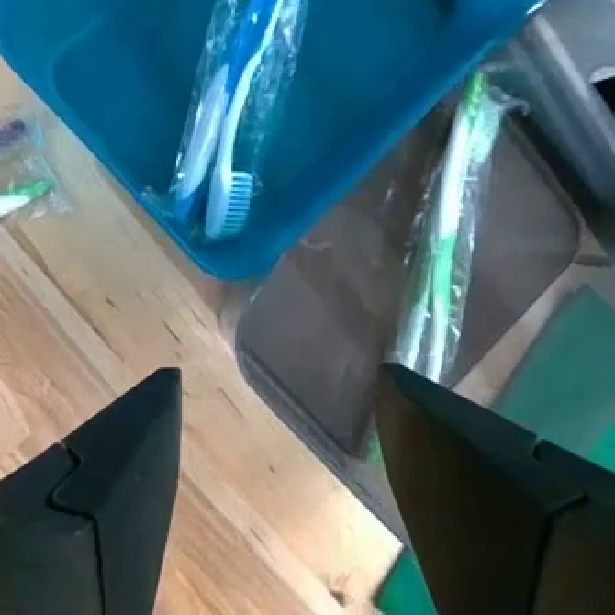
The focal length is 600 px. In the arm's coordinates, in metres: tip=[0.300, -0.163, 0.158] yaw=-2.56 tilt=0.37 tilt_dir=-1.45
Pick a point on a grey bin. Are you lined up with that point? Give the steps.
Grey bin: at (496, 303)
Going straight down, the gripper lands at: (195, 312)
Error right in the image: about 0.155 m
Error up in the image: about 0.002 m
Image right, in the arm's axes = (cos(yaw), sin(yaw)) = (cos(-2.56), sin(-2.56)) = (-0.836, -0.549)
Image up, in the arm's axes = (-sin(yaw), cos(yaw)) = (0.549, -0.836)
Move = error right * image right + error up * image up = 0.155 * (-0.836, -0.549) + 0.002 * (0.549, -0.836) = (-0.128, -0.087) m
New position = tip + move = (0.300, -0.163) + (-0.128, -0.087) = (0.172, -0.250) m
Distance to move = sqrt((-0.128)^2 + (-0.087)^2) = 0.155 m
Lined up (within 0.02 m)? 0.155 >= 0.02, so no
